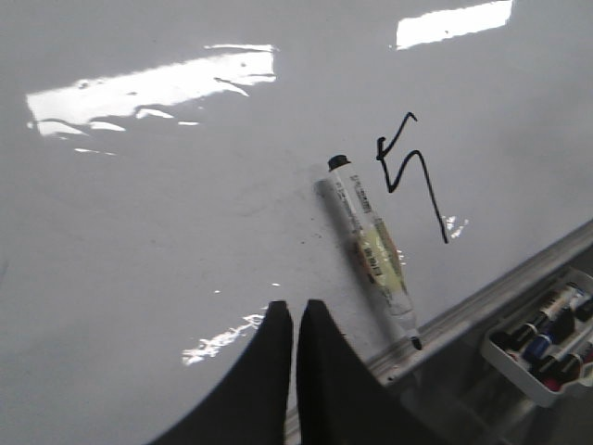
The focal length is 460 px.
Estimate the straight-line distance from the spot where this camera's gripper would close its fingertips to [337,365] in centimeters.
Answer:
3.5

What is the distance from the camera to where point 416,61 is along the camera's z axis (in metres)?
0.38

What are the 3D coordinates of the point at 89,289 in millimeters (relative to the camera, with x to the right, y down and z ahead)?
(-107, 44, 236)

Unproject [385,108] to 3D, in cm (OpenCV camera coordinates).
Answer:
(6.9, -7.3, 35.3)

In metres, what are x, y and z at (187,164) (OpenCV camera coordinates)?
(-0.066, -0.024, 0.274)

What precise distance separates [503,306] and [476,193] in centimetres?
9.0

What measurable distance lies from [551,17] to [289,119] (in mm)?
348

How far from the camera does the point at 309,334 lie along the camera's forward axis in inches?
3.71

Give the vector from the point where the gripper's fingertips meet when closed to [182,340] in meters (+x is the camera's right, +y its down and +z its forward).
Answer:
(-0.062, 0.041, 0.132)

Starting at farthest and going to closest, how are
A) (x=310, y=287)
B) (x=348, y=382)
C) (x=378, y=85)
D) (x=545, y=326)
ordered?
(x=545, y=326) → (x=378, y=85) → (x=310, y=287) → (x=348, y=382)

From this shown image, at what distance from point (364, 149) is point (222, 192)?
11.5 centimetres

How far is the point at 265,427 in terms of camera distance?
0.06m

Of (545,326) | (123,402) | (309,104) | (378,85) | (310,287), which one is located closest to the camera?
(123,402)

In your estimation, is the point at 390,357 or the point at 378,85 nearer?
the point at 390,357

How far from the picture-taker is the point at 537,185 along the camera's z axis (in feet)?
1.34

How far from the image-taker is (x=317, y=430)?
0.224ft

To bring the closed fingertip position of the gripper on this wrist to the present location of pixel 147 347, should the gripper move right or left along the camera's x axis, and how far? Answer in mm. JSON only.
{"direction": "left", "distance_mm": 78}

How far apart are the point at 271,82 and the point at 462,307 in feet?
0.69

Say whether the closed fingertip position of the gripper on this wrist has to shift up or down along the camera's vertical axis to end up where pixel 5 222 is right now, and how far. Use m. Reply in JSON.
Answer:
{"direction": "up", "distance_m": 0.024}

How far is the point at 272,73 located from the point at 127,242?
15.0 centimetres

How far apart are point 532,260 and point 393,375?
0.17 metres

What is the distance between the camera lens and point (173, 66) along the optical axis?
28.5cm

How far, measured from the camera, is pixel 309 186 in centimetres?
30.7

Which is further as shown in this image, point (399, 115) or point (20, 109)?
point (399, 115)

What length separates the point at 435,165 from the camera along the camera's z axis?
0.36 meters

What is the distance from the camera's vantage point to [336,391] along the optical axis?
0.07 m

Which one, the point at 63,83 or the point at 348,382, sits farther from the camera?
the point at 63,83
